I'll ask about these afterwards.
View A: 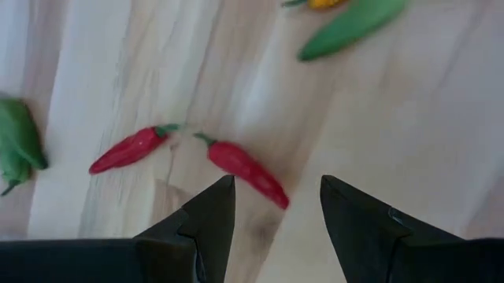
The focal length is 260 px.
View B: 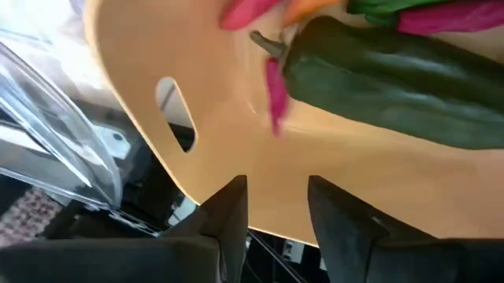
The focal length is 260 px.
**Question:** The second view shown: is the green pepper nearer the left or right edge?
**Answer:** right

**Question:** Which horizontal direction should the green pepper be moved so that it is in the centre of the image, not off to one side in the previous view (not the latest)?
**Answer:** left

